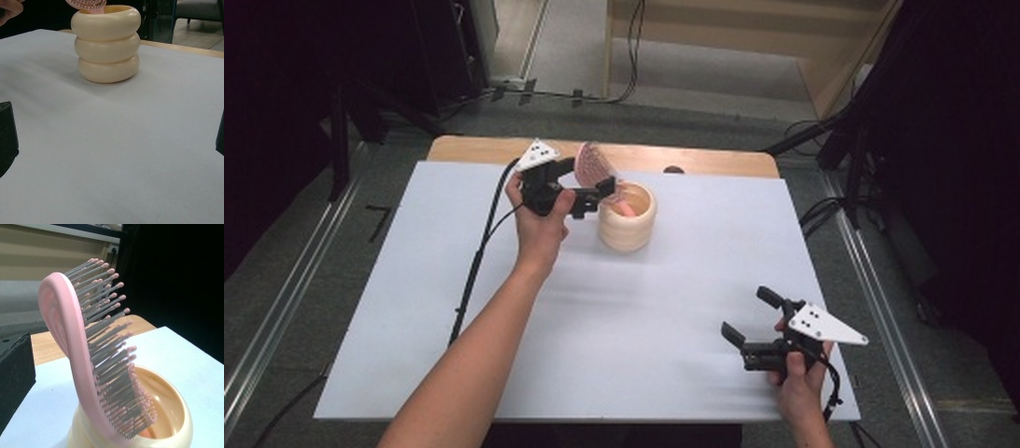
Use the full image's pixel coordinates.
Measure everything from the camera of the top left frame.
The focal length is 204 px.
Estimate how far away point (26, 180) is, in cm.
17.5
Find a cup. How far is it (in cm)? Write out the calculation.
Location: (106, 44)
Opposite edges: (74, 43), (139, 43)
Apparent span = 139 - 74 = 65 px
Real span: about 9.7 cm
Depth = focal length * real span / apparent span = 204 * 9.7 / 65 = 30.4 cm
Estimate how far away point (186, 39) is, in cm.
286.8
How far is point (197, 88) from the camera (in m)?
0.285
